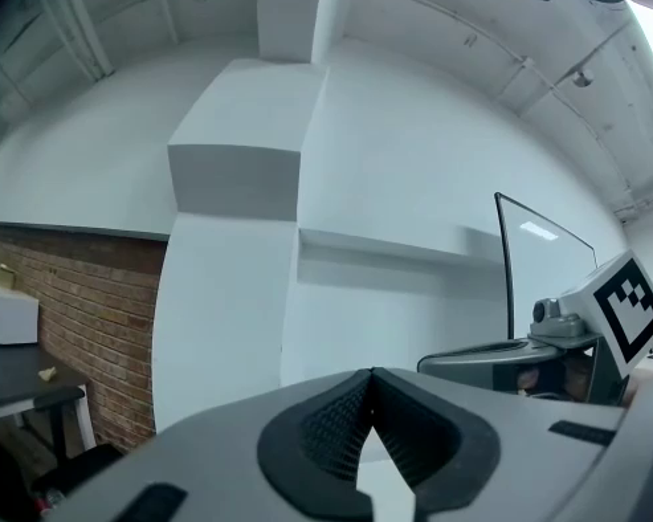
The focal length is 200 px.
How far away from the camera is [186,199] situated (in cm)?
58.2

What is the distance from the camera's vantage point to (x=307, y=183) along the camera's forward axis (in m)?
0.68

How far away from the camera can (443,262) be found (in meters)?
0.78

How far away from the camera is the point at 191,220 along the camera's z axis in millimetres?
602

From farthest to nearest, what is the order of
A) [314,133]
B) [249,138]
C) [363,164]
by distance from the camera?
[363,164]
[314,133]
[249,138]

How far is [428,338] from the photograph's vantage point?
723 millimetres

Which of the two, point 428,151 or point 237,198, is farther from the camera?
point 428,151

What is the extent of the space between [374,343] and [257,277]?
1.587 feet

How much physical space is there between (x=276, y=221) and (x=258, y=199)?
3.29 inches

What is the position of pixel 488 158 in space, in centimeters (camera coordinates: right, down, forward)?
(87.6, -60.8, 83.0)

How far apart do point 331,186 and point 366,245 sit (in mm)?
247

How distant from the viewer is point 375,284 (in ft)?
2.52

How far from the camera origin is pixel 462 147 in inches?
32.34

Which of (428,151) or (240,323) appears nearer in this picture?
(240,323)

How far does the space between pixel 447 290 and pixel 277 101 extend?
98.5 cm

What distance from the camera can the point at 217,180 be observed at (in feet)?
1.80

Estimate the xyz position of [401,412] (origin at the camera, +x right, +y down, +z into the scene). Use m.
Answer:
(0.032, 0.069, 0.072)

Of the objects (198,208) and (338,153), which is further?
(338,153)

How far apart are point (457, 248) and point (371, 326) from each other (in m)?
0.46

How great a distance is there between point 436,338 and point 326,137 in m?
0.96

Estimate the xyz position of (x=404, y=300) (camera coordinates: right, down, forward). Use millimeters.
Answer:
(317, 160, 759)

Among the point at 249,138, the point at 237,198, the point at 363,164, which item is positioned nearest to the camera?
the point at 249,138

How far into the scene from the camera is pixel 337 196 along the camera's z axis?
677 mm
